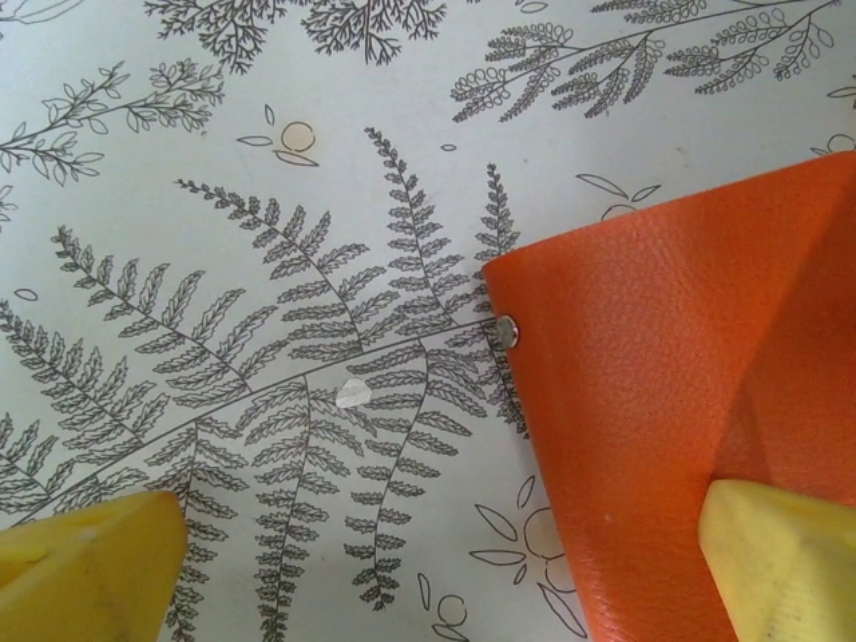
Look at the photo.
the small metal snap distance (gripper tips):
1.4 inches
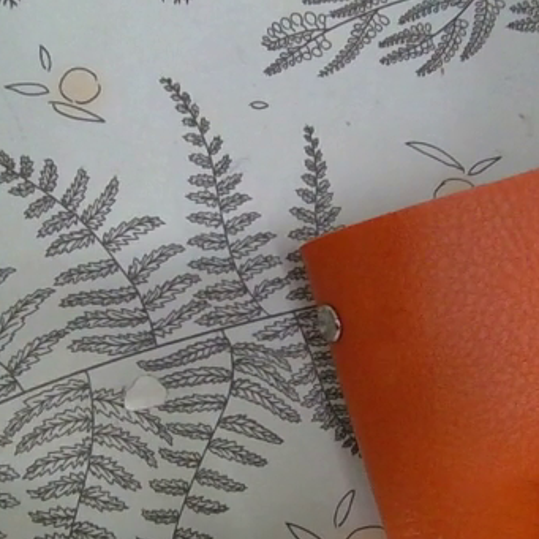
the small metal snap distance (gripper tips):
1.4 inches
